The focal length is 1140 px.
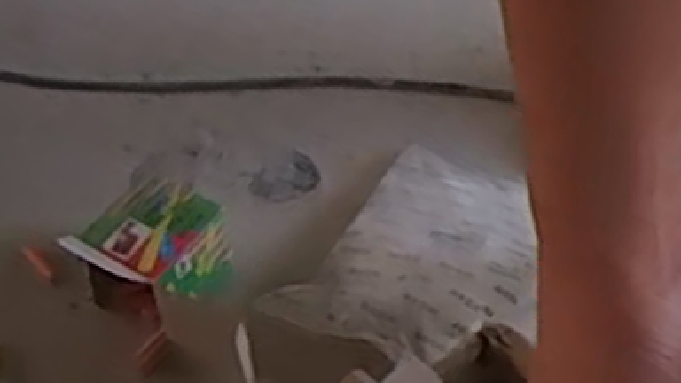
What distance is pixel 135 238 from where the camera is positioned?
31.00 inches

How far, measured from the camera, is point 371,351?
0.77 metres

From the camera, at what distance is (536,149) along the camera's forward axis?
0.38 m

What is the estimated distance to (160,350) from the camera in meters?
0.81

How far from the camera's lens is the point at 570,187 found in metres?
0.38

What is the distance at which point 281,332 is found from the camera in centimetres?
76.0

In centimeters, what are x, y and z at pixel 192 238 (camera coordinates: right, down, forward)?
(-10.5, 3.3, 79.8)

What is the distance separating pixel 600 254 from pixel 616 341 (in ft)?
0.10

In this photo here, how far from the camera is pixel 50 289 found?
33.83 inches

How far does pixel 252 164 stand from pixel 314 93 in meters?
0.10

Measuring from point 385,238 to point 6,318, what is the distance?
29.2cm

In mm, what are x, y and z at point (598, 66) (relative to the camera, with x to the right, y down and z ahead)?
(81, -39, 365)

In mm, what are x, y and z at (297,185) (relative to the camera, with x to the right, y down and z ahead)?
(-36, -5, 925)

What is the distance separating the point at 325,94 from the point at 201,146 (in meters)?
0.12

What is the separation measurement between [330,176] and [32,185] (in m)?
0.25

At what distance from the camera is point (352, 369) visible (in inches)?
30.31

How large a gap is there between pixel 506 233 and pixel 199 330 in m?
0.23

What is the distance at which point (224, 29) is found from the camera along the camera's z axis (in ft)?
3.54
